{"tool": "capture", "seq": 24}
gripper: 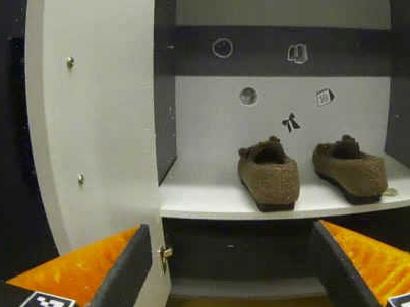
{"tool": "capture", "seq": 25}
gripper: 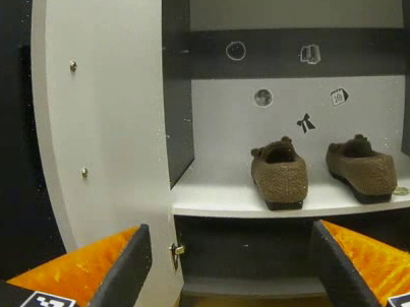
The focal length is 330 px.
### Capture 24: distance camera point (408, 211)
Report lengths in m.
about 0.543m

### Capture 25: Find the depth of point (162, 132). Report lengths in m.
about 0.462m

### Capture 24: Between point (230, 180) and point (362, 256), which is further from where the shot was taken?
point (230, 180)

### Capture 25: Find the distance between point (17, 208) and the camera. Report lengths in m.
about 0.949m

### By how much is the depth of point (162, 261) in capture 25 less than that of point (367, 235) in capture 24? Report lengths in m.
0.181m

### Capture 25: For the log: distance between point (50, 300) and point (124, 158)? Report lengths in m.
about 0.271m

